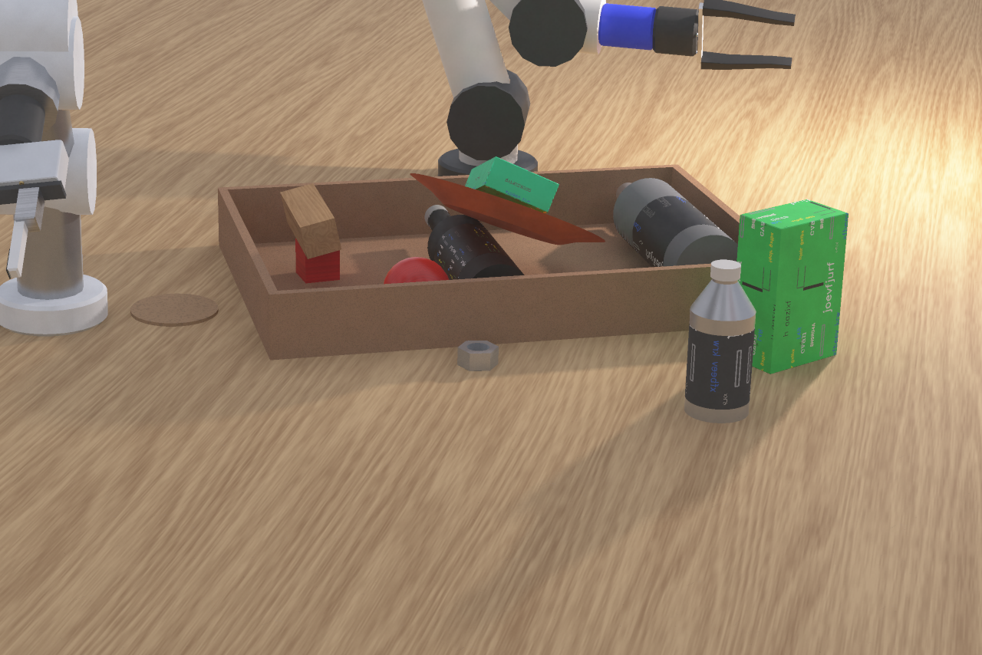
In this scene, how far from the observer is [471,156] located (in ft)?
9.456

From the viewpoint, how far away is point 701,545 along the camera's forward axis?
1.913 metres

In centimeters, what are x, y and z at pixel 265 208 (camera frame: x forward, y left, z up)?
(266.0, 27.9, 14.8)

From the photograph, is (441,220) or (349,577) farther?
(441,220)

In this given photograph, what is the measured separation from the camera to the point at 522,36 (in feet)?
9.365

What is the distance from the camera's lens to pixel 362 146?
3110mm

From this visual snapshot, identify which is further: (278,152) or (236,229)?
(278,152)

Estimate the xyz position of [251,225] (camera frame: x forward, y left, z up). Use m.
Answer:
(2.663, 0.298, 0.126)

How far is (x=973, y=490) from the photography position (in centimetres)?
203.8

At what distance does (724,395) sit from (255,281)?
556 mm

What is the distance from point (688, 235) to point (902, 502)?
0.566 m

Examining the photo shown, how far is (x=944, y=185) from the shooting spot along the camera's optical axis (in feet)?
9.825

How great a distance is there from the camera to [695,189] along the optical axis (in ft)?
8.866

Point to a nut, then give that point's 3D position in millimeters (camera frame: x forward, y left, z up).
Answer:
(477, 355), at (2288, 14, -30)

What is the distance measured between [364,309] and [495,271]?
0.539ft

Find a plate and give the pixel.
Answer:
(505, 213)

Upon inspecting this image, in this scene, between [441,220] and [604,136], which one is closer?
[441,220]

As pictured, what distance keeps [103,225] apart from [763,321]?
2.982ft

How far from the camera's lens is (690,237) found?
2.473m
